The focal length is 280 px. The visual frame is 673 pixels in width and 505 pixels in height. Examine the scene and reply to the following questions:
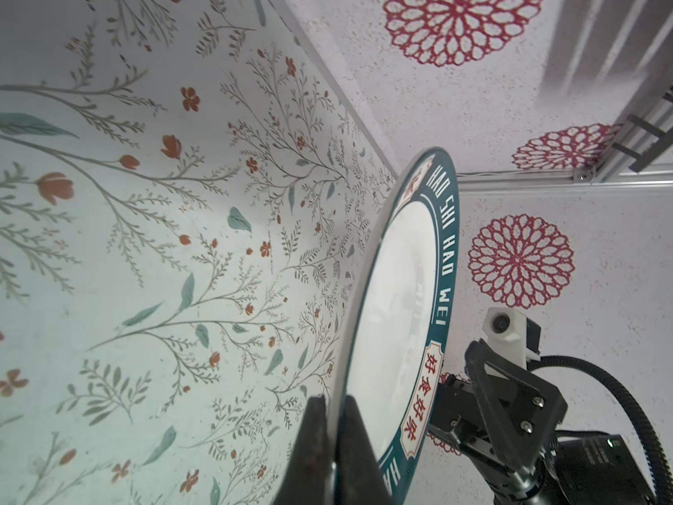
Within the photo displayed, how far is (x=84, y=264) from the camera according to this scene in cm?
16.4

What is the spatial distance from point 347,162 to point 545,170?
0.501 meters

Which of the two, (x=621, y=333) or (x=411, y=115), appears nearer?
(x=411, y=115)

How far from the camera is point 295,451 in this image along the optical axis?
0.069 m

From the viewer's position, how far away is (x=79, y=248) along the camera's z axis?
16.1 cm

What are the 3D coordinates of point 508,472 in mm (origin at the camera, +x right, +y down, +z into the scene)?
(135, 162, 225)

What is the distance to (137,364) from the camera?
0.639 ft

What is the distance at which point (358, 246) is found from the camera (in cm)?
51.5

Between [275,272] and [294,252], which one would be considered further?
[294,252]

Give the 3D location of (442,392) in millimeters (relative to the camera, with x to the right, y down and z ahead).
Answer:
(111, 137, 300)

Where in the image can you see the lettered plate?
(393, 306)

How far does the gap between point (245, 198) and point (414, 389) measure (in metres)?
0.212

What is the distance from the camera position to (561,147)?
55.5 cm

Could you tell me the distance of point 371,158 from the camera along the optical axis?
0.542 meters

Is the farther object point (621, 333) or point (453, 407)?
point (621, 333)

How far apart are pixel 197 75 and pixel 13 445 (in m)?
0.245

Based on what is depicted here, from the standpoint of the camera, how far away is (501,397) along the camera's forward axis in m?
0.237

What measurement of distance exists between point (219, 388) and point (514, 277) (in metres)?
0.678
